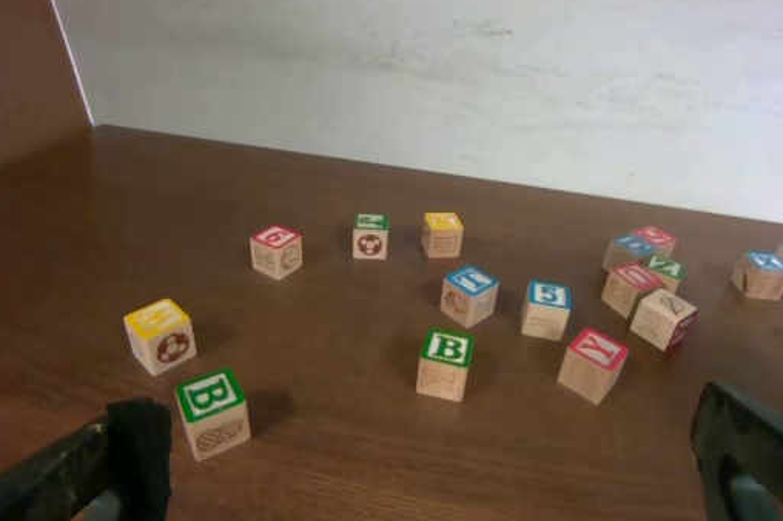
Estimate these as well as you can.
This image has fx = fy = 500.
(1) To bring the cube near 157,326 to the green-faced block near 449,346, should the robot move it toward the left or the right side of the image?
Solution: Right
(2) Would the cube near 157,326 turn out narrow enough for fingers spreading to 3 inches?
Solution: Yep
